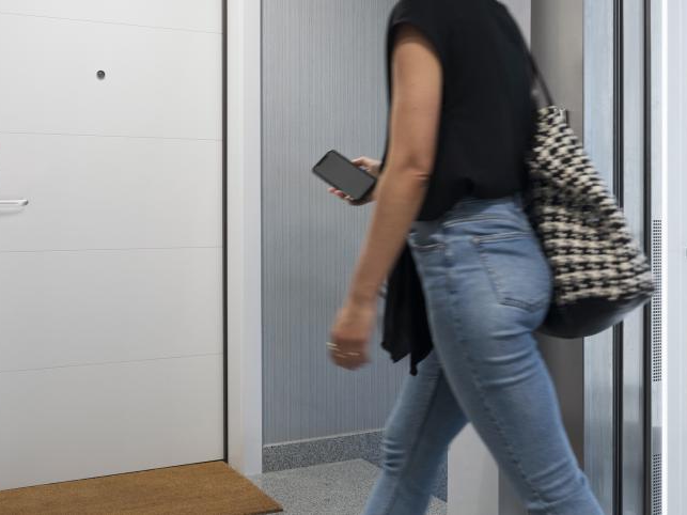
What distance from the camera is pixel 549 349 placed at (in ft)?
6.04

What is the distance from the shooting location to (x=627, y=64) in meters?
1.81

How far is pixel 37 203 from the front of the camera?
2.88 metres

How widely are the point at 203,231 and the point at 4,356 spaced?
774 millimetres

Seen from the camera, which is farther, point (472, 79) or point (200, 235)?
point (200, 235)

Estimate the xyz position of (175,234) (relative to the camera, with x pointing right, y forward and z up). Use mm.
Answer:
(-590, 3104, 81)

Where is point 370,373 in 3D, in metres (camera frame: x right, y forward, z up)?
(0.10, 3.33, -0.44)

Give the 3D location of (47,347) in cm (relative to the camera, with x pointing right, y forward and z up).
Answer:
(-97, 292, -30)

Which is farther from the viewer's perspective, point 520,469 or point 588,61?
point 588,61

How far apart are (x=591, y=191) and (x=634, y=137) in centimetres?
69

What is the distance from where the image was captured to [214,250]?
3.18 metres

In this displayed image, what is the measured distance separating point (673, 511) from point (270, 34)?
80.7 inches

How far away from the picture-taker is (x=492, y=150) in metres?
1.21

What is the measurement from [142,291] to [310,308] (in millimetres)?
598

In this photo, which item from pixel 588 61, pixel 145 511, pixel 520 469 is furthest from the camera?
pixel 145 511

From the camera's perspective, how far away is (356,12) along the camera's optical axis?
10.7ft

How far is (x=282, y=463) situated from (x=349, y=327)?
81.7 inches

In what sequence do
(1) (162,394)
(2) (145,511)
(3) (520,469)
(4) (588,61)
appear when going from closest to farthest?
(3) (520,469), (4) (588,61), (2) (145,511), (1) (162,394)

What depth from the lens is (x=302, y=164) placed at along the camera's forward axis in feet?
10.4

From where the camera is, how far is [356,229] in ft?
10.8

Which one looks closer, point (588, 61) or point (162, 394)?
point (588, 61)

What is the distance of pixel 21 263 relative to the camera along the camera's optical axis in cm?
287

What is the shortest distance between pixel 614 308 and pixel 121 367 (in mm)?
2186
